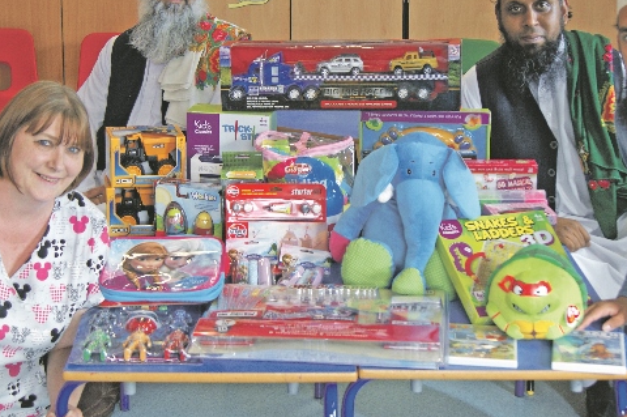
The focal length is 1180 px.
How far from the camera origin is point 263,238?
111 inches

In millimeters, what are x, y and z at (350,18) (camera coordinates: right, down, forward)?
(200, -1020, 6312)

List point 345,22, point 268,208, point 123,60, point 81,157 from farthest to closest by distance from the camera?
point 345,22 > point 123,60 > point 268,208 > point 81,157

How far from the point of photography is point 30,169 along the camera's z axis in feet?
7.47

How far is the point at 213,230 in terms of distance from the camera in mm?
2910

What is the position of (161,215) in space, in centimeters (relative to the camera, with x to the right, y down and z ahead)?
(-38, 2, 293)

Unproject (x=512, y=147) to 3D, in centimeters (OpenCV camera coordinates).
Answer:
(60, -18, 350)

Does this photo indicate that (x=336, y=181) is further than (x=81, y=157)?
Yes

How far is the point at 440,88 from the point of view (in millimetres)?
3060

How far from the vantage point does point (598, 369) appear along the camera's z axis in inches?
91.2

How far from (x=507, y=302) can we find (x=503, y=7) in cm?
163

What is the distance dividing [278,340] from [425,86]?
0.94 m

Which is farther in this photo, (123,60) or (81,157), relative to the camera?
(123,60)

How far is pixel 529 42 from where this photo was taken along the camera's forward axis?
3651 millimetres

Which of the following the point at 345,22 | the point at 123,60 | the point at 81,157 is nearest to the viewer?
the point at 81,157

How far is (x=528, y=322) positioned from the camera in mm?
2419

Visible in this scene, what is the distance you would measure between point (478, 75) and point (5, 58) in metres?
3.38

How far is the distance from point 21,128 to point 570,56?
1.92m

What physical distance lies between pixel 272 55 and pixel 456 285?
82 centimetres

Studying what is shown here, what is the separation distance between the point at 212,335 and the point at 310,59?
0.92 metres

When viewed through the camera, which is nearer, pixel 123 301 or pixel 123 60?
pixel 123 301

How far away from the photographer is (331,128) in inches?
120

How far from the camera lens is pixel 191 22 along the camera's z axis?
13.7 feet
